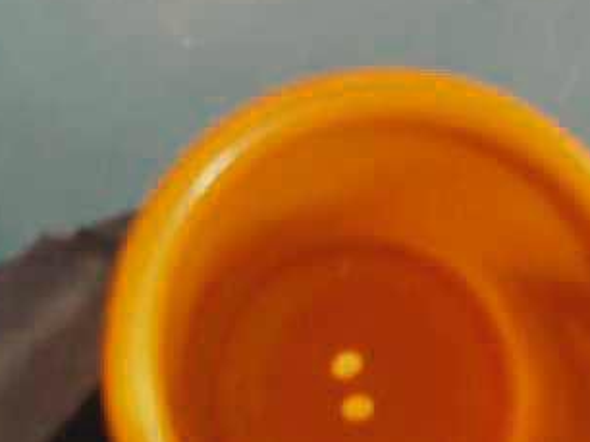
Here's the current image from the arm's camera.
[request] Compute the depth of the spot at <110, 182> in camera coordinates.
Options: 576 mm | 266 mm
[reply] 266 mm
[request] Are the camera and the spot at <153, 120> separated by more than 190 mm?
Options: Yes | No
[reply] Yes
[request] please estimate depth for the spot at <18, 97>
Options: 520 mm | 270 mm | 140 mm | 1000 mm
[reply] 270 mm
[request] what depth is the spot at <315, 51> at
Options: 277 mm | 136 mm
[reply] 277 mm
[request] Find the depth of the spot at <159, 149>.
Options: 269 mm | 169 mm
[reply] 269 mm
[request] So how far away from us is the spot at <132, 31> in this picture?
Options: 561 mm | 275 mm
[reply] 275 mm
[request] How far from the camera would you say the spot at <265, 37> is?
Options: 456 mm | 277 mm
[reply] 277 mm
